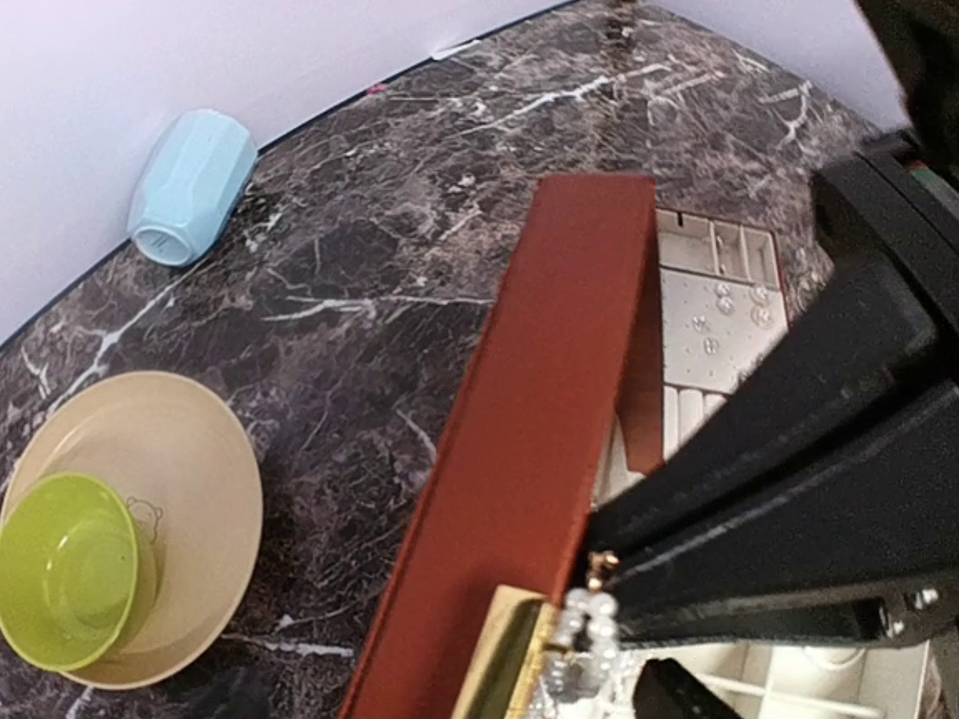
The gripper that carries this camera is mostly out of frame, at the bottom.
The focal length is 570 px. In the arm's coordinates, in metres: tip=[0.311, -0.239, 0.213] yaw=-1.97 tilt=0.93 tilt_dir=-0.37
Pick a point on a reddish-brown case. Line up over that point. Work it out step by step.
Reddish-brown case: pixel (501, 510)
Where the gripper would land: (456, 697)
Offset right in the picture ≈ 0.008 m
Offset up in the picture ≈ 0.029 m
Picture right, in the arm's axes = (cos(yaw), sin(yaw)) = (cos(-1.97), sin(-1.97)) = (-0.389, -0.921)
Picture up, in the arm's axes = (-sin(yaw), cos(yaw)) = (0.921, -0.389)
Move = offset right * picture right + offset up * picture up = 0.008 * (-0.389, -0.921) + 0.029 * (0.921, -0.389) = (0.024, -0.019) m
Target = tip + move = (0.311, -0.239) + (0.024, -0.019) = (0.335, -0.258) m
Length of the move = sqrt(0.024^2 + (-0.019)^2) = 0.031 m
Already lined up (within 0.02 m)? 0.031 >= 0.02, so no
